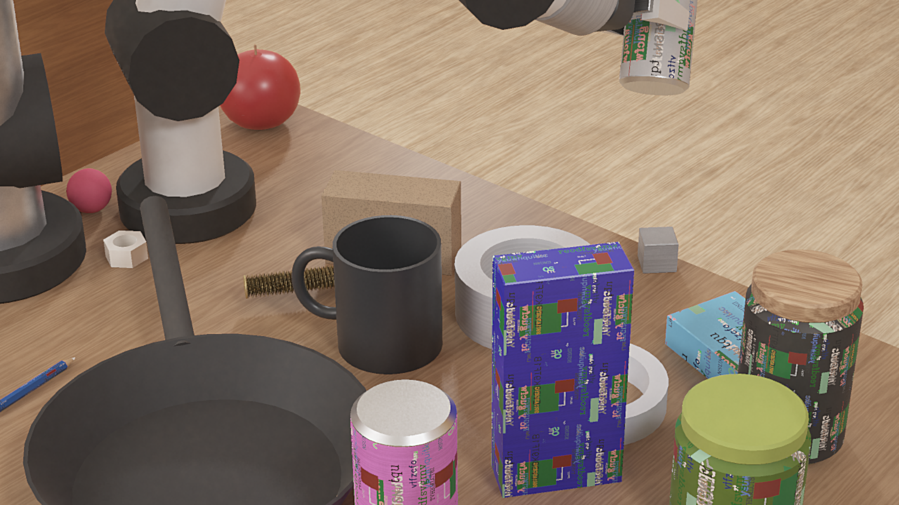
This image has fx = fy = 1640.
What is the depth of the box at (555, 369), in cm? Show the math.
Real size: about 9.0 cm
Endpoints: (491, 369), (628, 370)
Size in pixels = sqrt((628 - 491)^2 + (370 - 369)^2) = 137 px
Depth = focal length * real size / size in pixels = 1640 * 9.0 / 137 = 107.7 cm
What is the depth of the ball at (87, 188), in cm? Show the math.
Real size: about 3.8 cm
Endpoints: (73, 174), (105, 205)
Size in pixels = sqrt((105 - 73)^2 + (205 - 174)^2) = 45 px
Depth = focal length * real size / size in pixels = 1640 * 3.8 / 45 = 138.5 cm
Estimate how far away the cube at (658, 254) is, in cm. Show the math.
Real size: about 3.8 cm
Endpoints: (658, 227), (658, 272)
Size in pixels = 272 - 227 = 45 px
Depth = focal length * real size / size in pixels = 1640 * 3.8 / 45 = 138.5 cm
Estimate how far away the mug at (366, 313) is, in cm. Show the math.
Real size: about 11.9 cm
Endpoints: (365, 218), (368, 372)
Size in pixels = sqrt((368 - 365)^2 + (372 - 218)^2) = 154 px
Depth = focal length * real size / size in pixels = 1640 * 11.9 / 154 = 126.7 cm
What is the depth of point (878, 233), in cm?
283.0
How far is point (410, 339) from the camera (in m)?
1.240
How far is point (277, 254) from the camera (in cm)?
140.1
